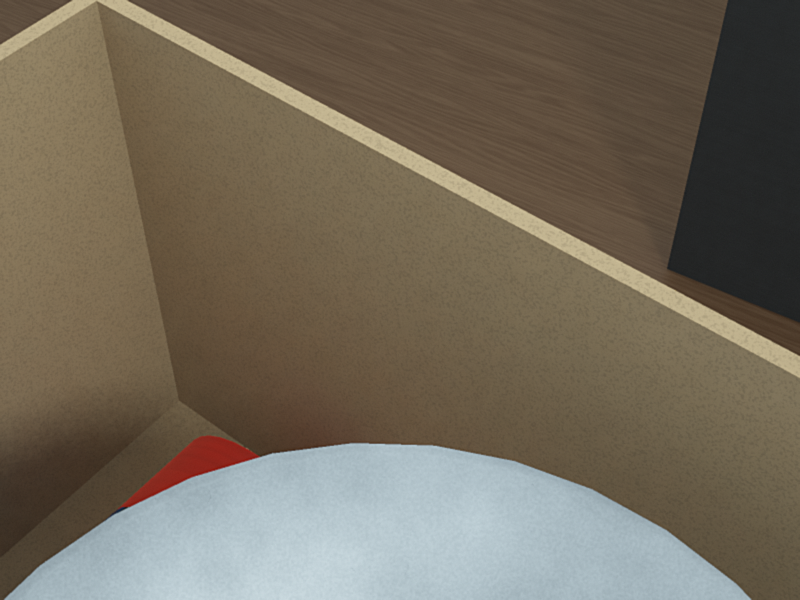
less depth (the point at (581, 481) vs the point at (19, 530)) - The point at (581, 481).
less depth (the point at (209, 127) vs the point at (217, 342)) - The point at (209, 127).
less depth (the point at (253, 88) vs the point at (595, 562)) - The point at (595, 562).
real distance the point at (253, 88) to the point at (595, 562) - 18 cm.
the point at (2, 168) depth from viewpoint - 43 cm.
range the point at (19, 530) to the point at (217, 342) - 11 cm.
